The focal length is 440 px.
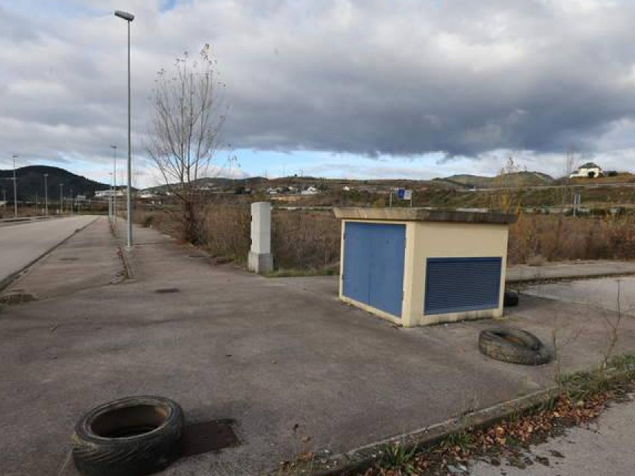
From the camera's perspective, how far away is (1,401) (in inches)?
151

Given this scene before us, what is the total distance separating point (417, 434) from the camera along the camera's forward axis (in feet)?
10.9

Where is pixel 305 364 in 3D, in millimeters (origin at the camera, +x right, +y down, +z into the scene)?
(-129, 1393, 4853)

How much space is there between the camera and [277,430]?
3370mm

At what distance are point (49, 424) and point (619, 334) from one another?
23.8 feet

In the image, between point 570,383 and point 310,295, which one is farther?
point 310,295

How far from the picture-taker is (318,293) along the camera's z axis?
882 centimetres

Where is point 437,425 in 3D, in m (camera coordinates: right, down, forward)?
(0.96, 1.50, 3.50)

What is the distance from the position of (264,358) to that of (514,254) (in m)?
13.4

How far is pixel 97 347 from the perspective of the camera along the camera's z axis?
530 centimetres

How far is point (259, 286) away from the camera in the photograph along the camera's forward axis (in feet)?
31.3

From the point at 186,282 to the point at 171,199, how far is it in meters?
10.0

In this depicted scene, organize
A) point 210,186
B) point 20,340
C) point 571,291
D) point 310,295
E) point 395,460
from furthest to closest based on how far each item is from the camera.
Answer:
point 210,186 → point 571,291 → point 310,295 → point 20,340 → point 395,460

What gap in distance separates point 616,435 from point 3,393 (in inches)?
209

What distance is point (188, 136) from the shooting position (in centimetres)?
1789

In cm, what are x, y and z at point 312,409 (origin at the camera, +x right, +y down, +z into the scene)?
(-4, 146, 374)

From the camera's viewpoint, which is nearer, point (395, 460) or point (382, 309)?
point (395, 460)

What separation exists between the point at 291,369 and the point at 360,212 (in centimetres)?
326

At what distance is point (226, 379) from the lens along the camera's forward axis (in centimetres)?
437

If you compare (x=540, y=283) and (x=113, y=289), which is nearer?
(x=113, y=289)

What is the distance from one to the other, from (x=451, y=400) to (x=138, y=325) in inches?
176

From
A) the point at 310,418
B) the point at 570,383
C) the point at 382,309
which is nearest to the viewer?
the point at 310,418

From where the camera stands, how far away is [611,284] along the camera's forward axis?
11.4m
